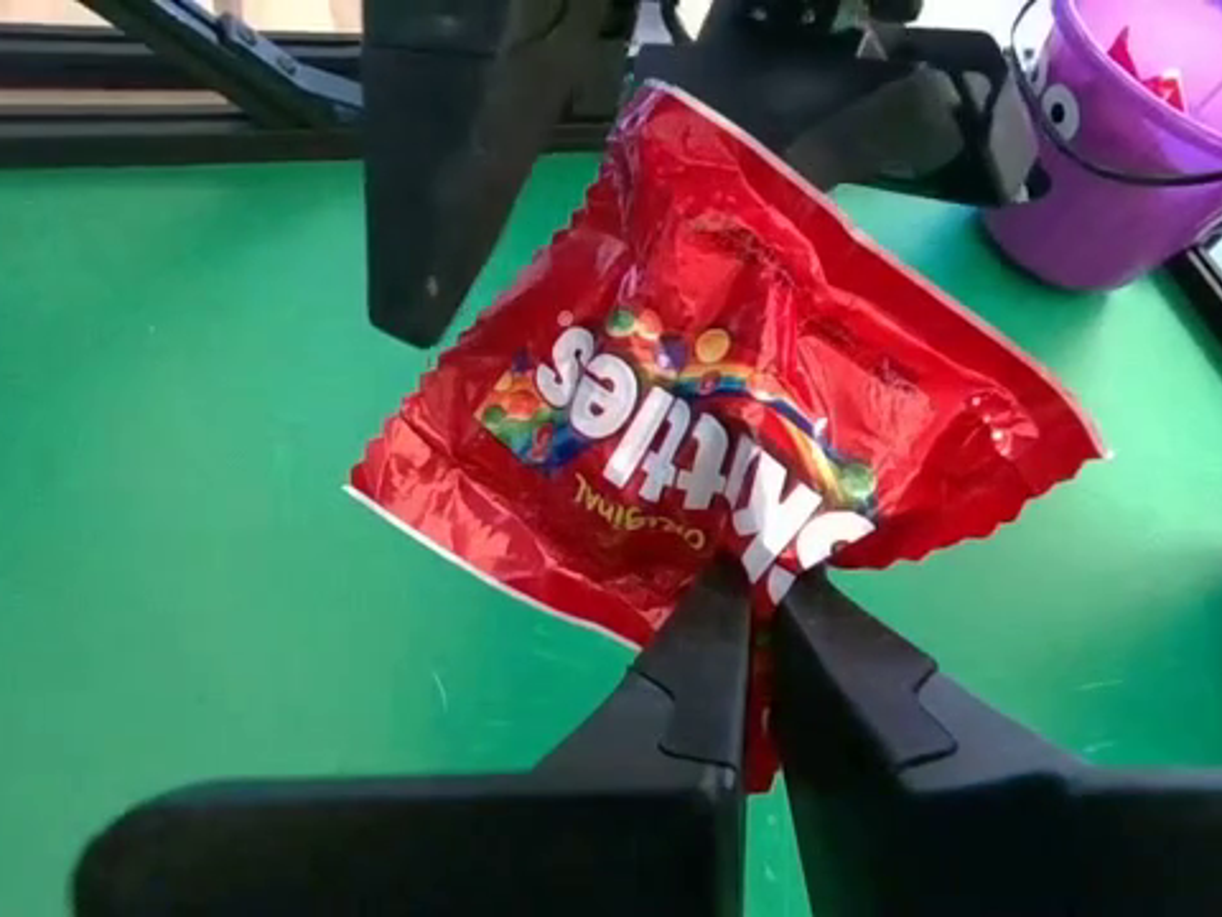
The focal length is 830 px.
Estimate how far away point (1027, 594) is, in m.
0.38
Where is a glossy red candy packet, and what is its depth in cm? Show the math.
Position in the image: (721, 390)
Edges: (597, 629), (885, 252)
Size in the image = sqrt((885 - 597)^2 + (629 - 252)^2) = 474 px
True size: about 6.5 cm
Depth = focal length * true size / size in the image = 830 * 6.5 / 474 = 11.4 cm
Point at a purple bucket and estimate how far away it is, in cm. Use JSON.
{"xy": [1090, 238], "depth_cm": 44.5}
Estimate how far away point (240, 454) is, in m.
0.32
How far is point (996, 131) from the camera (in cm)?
15.9
